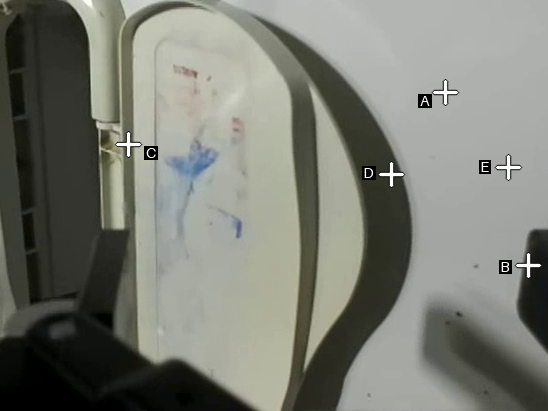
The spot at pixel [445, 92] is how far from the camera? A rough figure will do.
Approximately 223mm.
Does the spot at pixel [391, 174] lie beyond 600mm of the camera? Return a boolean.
False
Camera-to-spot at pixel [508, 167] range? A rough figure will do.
Approximately 220mm.
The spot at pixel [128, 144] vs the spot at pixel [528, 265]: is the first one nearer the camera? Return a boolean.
False
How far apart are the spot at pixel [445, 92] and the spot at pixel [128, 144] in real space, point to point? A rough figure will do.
Approximately 128mm.
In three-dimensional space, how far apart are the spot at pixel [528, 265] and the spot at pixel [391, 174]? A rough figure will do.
Approximately 81mm.
